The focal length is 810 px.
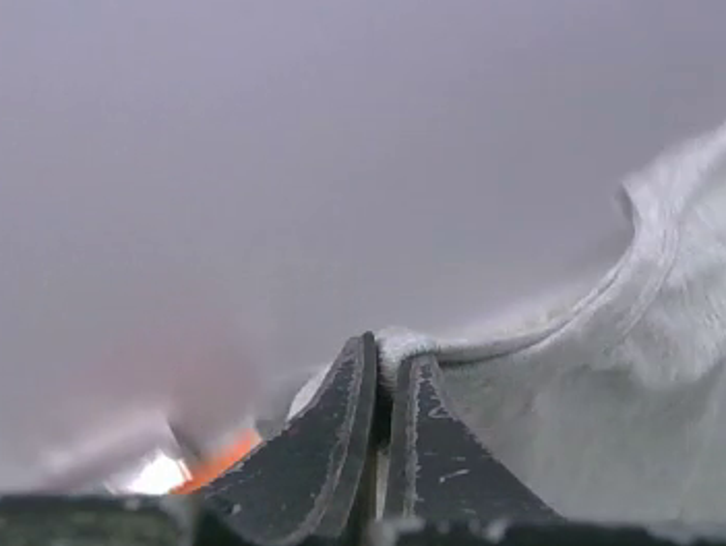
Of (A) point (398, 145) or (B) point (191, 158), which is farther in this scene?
(A) point (398, 145)

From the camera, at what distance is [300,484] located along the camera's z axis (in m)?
0.084

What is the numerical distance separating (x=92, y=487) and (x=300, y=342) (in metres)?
0.191

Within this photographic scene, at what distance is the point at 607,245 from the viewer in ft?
2.141

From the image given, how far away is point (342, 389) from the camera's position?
0.387ft

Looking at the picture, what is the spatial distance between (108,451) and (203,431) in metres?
0.072

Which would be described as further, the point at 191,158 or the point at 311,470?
the point at 191,158

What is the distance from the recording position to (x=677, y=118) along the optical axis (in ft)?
1.834

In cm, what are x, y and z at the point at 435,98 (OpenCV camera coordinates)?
(4.3, -10.2, 47.1)

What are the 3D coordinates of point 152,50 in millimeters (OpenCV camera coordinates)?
(-99, -105, 391)

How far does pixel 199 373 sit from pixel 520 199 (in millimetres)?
262

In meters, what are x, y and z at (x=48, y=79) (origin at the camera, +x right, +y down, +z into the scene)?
(-0.145, -0.090, 0.385)

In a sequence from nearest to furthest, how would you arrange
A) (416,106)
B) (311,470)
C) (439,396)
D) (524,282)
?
(311,470), (439,396), (416,106), (524,282)

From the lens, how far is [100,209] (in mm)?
453

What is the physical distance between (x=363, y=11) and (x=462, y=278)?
0.859 ft

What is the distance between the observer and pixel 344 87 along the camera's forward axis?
445mm

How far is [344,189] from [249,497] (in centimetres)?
43.0

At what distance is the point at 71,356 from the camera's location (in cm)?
53.8

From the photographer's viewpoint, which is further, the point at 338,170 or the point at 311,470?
the point at 338,170

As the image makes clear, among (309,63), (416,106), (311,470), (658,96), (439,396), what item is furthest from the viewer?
(658,96)

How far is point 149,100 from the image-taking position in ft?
1.345

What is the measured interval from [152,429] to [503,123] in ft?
1.148

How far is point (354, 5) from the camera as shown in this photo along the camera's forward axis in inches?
16.00
